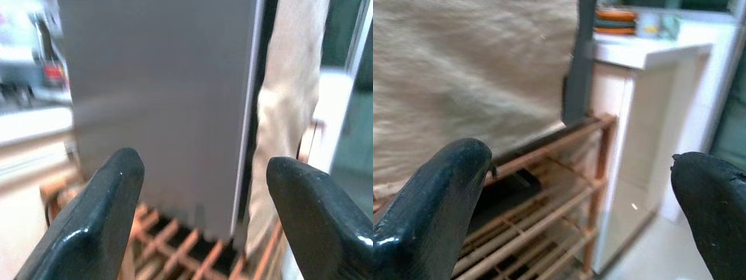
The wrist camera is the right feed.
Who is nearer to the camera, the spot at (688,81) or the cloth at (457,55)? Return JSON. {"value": "cloth at (457,55)"}
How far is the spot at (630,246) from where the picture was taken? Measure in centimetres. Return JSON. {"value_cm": 112.4}
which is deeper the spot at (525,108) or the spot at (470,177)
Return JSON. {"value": "spot at (525,108)"}
